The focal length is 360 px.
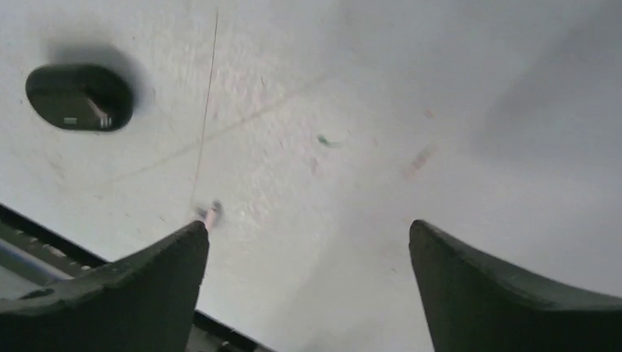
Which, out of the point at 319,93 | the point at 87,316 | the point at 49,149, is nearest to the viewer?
the point at 87,316

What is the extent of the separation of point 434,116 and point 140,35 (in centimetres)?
15.1

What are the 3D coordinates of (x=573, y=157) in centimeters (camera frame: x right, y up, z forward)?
(11.2, 0.8, 15.0)

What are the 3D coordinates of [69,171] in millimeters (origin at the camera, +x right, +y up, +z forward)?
(-190, 3, 275)

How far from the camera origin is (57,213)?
12.61 inches

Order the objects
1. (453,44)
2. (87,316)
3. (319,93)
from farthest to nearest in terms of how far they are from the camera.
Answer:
(319,93)
(453,44)
(87,316)

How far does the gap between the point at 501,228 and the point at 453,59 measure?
0.093 metres

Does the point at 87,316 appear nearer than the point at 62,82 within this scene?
Yes

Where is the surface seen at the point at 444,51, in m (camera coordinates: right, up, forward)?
(0.053, 0.050, 0.142)

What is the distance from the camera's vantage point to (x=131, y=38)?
7.24 inches

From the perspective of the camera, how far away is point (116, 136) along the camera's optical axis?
0.765ft

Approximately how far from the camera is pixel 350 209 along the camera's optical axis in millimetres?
206

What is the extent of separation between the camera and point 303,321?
11.70 inches

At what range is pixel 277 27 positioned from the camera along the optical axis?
157 mm

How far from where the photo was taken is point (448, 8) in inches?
5.23

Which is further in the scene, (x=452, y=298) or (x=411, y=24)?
(x=411, y=24)

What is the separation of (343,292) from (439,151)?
13.6 centimetres

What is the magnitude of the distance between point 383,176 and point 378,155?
0.044 feet

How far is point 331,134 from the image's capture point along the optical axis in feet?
0.595

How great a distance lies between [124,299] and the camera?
8.2 cm

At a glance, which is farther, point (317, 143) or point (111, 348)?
point (317, 143)

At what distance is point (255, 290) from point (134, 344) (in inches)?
8.35

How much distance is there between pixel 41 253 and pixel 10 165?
5.30 inches
